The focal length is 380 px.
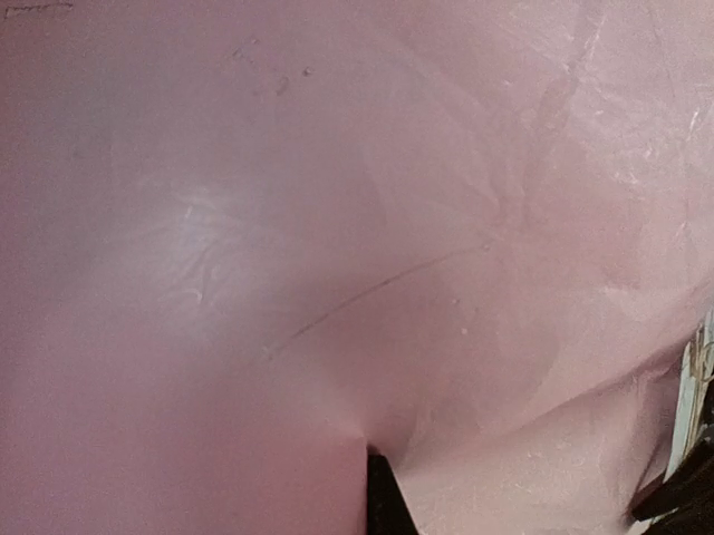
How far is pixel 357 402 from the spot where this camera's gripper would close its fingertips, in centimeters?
2.1

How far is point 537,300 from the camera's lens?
0.370 feet

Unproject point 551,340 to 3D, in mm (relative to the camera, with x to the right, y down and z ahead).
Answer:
(64, 22, 116)

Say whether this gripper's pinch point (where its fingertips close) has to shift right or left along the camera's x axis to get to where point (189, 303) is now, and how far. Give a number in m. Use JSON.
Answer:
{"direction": "left", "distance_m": 0.041}

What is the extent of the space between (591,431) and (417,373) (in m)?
0.093

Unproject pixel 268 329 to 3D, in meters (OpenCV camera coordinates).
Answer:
(-0.022, 0.013, 0.085)

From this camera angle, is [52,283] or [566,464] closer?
[52,283]

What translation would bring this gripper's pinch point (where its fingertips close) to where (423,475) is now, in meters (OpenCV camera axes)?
(0.017, 0.009, 0.011)

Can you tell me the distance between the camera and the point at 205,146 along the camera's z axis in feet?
0.264

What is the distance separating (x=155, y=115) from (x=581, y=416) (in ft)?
0.573

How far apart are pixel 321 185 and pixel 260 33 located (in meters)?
0.045

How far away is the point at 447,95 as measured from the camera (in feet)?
0.322

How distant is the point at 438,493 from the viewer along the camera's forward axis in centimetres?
10.6

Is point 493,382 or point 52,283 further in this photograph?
point 493,382

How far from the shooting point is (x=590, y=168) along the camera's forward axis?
11.6 cm

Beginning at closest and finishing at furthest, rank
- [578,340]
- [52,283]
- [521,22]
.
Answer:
[52,283] → [521,22] → [578,340]

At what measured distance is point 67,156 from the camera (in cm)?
6.8

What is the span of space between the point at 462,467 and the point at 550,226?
0.084 m

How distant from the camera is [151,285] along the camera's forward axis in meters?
0.076

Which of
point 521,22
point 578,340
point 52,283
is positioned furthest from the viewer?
point 578,340

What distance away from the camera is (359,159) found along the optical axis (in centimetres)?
9.3

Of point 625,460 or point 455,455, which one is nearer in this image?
point 455,455

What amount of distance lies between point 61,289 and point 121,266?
1.6cm

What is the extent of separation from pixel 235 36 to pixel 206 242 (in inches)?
2.14

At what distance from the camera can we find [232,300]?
0.083 metres

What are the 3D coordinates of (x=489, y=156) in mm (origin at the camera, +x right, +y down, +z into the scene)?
(37, -35, 103)

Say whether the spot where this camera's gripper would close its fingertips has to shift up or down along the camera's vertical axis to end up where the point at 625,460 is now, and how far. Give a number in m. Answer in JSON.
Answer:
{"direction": "down", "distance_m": 0.036}
